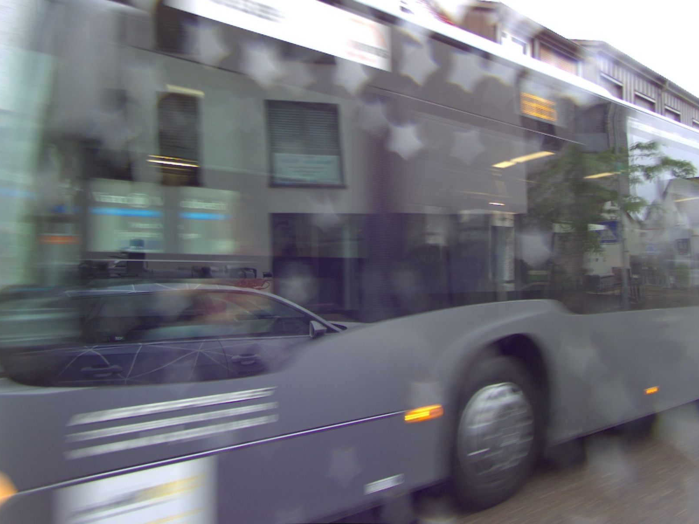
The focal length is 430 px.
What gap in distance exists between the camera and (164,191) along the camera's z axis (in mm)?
1699

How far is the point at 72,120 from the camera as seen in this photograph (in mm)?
1302

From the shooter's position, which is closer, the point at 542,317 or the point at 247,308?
the point at 247,308

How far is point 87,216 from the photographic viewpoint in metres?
1.41

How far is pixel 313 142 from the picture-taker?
84.1 inches

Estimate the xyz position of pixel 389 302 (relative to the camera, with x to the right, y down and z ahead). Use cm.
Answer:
(20, 20, 216)

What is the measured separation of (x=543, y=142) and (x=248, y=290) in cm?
227

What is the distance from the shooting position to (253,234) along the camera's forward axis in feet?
6.87

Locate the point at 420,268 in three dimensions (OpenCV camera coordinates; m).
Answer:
(0.54, 0.05, 3.31)

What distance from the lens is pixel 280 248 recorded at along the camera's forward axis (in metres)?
2.09

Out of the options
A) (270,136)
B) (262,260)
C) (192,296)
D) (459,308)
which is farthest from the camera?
(459,308)

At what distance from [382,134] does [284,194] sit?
22.8 inches

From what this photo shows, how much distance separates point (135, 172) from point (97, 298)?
1.58 ft

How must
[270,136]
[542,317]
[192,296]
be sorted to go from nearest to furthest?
1. [270,136]
2. [192,296]
3. [542,317]

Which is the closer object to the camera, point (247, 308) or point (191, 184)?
point (191, 184)

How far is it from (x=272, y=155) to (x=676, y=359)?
13.5 feet

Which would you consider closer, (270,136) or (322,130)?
(270,136)

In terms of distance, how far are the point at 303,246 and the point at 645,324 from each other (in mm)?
3000

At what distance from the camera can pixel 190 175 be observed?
1.72 m

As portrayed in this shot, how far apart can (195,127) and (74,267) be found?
30.0 inches

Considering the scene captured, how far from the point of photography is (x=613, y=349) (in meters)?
3.37

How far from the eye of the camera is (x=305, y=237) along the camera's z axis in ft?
7.87

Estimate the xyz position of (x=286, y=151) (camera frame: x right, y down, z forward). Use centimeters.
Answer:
(-30, -51, 206)
